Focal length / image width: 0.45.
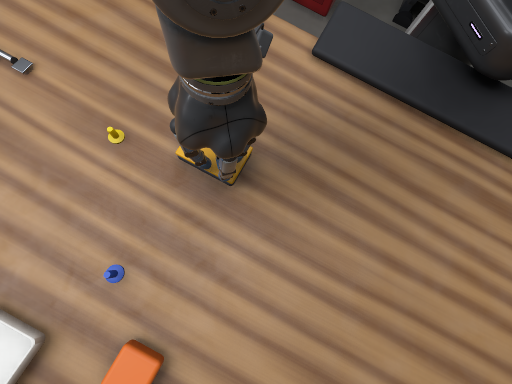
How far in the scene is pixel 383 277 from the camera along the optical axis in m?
0.38

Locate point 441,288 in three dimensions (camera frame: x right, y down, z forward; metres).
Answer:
(0.294, 0.153, 0.381)

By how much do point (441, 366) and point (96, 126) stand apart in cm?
63.6

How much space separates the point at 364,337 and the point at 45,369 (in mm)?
417

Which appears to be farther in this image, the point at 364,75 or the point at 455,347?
the point at 364,75

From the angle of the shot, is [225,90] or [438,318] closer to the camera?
[225,90]

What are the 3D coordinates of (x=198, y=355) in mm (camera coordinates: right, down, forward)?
(-76, 215, 316)

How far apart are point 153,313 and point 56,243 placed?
0.543 feet

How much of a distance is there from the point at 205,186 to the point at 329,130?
0.24 m

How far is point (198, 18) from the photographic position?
0.12m

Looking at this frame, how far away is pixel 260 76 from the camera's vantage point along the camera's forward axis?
0.45m

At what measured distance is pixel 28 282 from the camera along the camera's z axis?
0.32m

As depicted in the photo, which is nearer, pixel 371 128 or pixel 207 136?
pixel 207 136

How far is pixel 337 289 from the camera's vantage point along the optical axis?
361 mm

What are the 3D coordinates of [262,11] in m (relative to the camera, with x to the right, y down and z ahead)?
(0.003, -0.090, 0.120)

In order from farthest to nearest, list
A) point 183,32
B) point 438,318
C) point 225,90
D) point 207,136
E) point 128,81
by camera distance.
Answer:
point 128,81 > point 438,318 > point 207,136 > point 225,90 > point 183,32

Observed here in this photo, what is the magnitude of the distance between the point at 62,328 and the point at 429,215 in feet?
1.87

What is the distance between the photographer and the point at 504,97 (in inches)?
19.17

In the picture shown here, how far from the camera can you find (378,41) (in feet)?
1.59

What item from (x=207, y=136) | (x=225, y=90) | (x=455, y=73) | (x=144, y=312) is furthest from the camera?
(x=455, y=73)

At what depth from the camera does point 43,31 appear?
418 millimetres

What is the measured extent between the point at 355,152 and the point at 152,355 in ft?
1.41

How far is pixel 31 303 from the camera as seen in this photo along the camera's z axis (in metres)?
0.31
